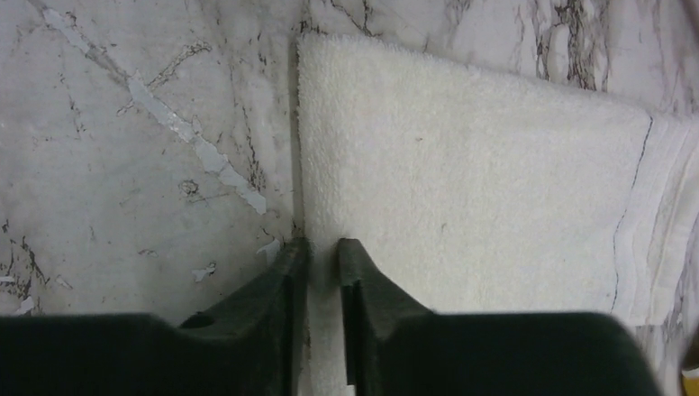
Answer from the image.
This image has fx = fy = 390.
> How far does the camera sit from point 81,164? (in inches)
The depth of point 81,164 is 4.6 inches.
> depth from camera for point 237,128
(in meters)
The distance from the camera to point 237,128 is 0.141 meters.
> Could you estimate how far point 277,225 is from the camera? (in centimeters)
Point 277,225 has a depth from the camera of 15.1 centimeters.
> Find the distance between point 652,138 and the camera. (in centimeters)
Along the camera's viewing axis, point 652,138 is 24.8 centimeters out.
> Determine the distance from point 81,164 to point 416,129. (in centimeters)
The distance from point 81,164 to point 416,129 is 12.5 centimeters.
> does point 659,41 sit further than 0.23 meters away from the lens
yes
